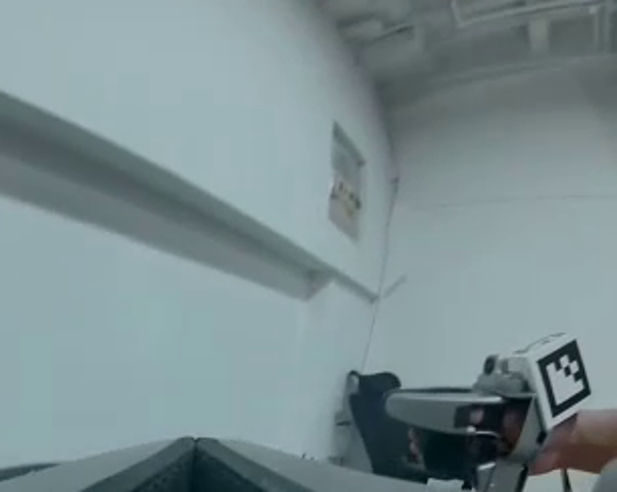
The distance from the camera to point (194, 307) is 912 mm.
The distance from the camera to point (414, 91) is 2433 mm.
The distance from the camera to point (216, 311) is 995 mm.
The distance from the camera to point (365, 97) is 2150 mm.
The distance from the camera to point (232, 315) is 1065 mm.
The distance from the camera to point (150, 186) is 768 mm.
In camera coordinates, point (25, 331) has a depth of 458 mm.
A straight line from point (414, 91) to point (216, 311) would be 2334 mm long.
